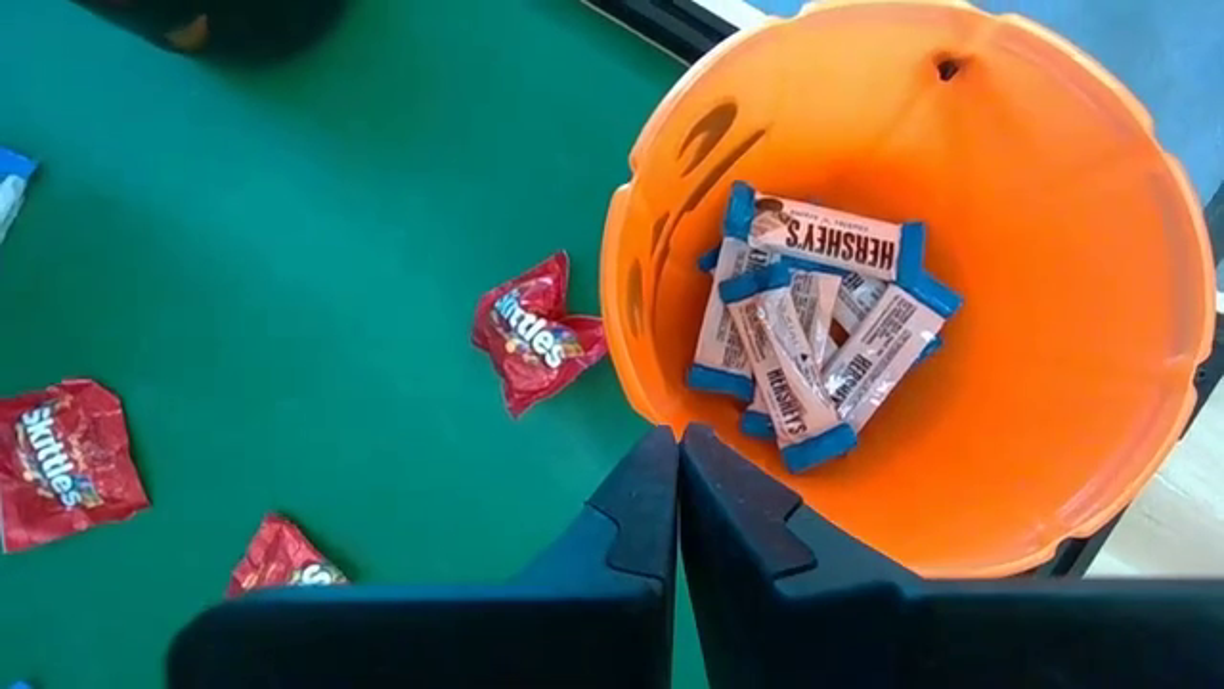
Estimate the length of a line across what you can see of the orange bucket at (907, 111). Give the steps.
Physical size: about 17.6 cm
Edges: (654, 114), (1186, 417)
Size in the image = sqrt((1186 - 654)^2 + (417 - 114)^2) = 612 px
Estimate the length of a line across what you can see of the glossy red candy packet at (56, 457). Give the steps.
Physical size: about 7.7 cm
Edges: (38, 393), (77, 530)
Size in the image = sqrt((77 - 38)^2 + (530 - 393)^2) = 142 px
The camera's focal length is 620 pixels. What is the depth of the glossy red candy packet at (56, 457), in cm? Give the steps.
Distance = focal length * physical size / size in the image = 620 * 7.7 / 142 = 33.6 cm
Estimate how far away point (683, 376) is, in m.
0.30
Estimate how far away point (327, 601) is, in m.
0.04
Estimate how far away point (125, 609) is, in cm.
32.9
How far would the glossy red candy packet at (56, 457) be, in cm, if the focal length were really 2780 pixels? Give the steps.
Distance = focal length * physical size / size in the image = 2780 * 7.7 / 142 = 150.7 cm
